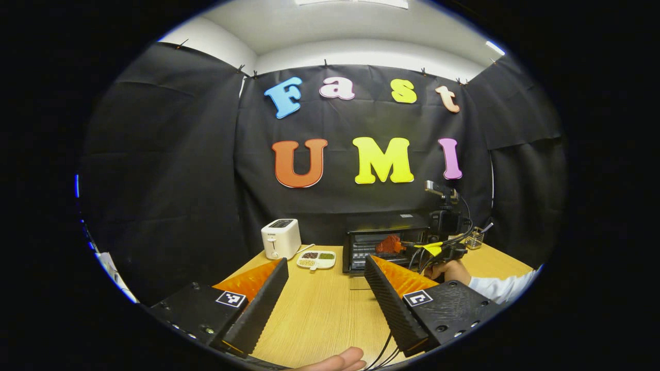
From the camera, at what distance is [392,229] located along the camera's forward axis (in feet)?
1.58

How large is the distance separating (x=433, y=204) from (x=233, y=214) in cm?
112.0

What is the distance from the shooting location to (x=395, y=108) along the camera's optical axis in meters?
0.86

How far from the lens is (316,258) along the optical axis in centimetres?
61.5

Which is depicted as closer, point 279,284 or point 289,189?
point 279,284

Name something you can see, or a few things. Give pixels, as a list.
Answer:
- table (319, 314)

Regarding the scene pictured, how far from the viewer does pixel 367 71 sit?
0.85m

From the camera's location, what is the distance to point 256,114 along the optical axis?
834 mm

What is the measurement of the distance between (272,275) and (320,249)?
69.4 cm

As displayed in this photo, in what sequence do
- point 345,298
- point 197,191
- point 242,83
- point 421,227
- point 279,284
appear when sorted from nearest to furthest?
point 279,284 < point 345,298 < point 421,227 < point 197,191 < point 242,83

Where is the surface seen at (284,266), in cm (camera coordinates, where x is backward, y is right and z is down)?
(-13.0, -4.0, 8.0)

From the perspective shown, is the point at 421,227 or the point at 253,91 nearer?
the point at 421,227

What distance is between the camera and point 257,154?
2.737 ft

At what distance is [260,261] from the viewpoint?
23.08 inches

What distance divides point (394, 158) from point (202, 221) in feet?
3.47

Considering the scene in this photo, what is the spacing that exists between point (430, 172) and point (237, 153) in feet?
3.63

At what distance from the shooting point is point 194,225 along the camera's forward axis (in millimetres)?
552

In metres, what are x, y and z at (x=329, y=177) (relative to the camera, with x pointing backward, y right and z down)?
(-0.868, 0.006, -0.066)
